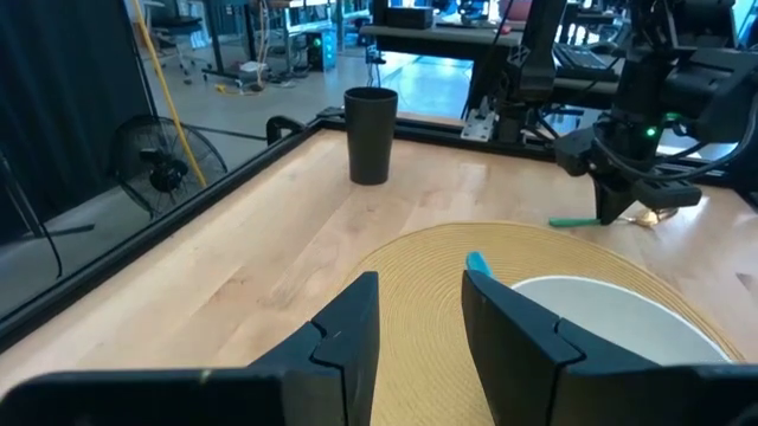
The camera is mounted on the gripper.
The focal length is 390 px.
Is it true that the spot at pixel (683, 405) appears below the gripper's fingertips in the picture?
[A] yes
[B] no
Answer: A
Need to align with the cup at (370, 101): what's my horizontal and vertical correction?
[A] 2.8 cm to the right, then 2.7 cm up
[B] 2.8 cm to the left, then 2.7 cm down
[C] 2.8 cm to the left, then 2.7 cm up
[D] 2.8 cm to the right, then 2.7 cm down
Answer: C
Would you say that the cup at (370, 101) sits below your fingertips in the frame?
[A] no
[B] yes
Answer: A
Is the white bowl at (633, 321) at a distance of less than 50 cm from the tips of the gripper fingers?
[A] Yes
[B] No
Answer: A
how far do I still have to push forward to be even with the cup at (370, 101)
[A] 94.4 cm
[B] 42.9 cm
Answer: B
